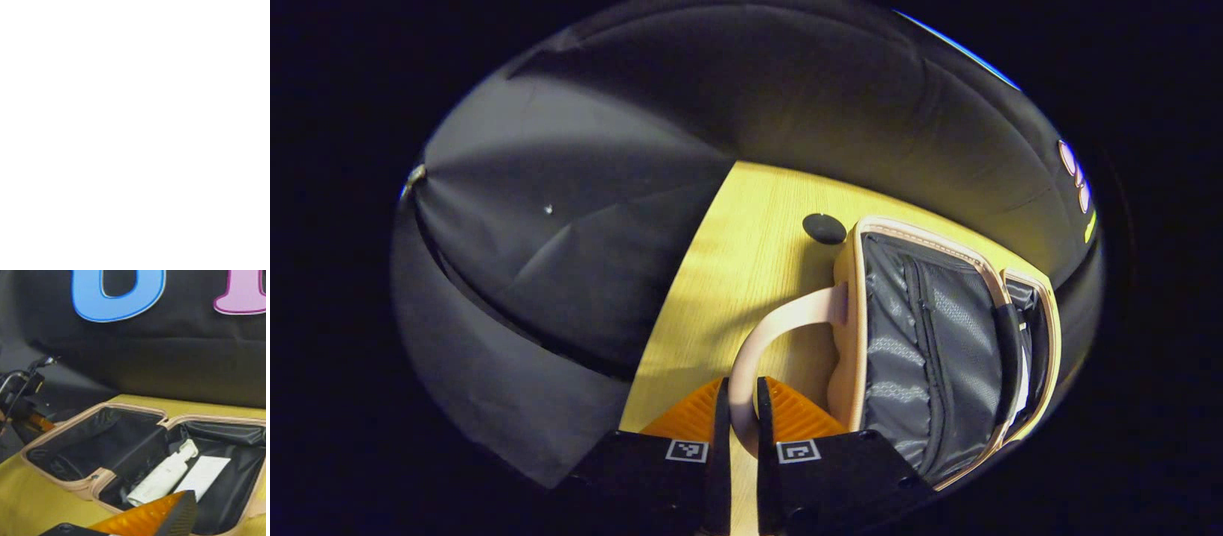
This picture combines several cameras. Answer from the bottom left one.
Are the camera and the white bottle @ (159, 478) separated by more than 80 centimeters? Reply YES or NO.
=> NO
What's the distance from my viewpoint to the surface at (156, 459) (centimeters)?
=> 45.2
Determine whether the surface at (174, 419) is positioned farther from the camera than the flat white pack @ (201, 477). Reply YES or NO.
=> YES
I'd like the distance from the camera to the surface at (258, 429). I need it in centimeters.
=> 40.0
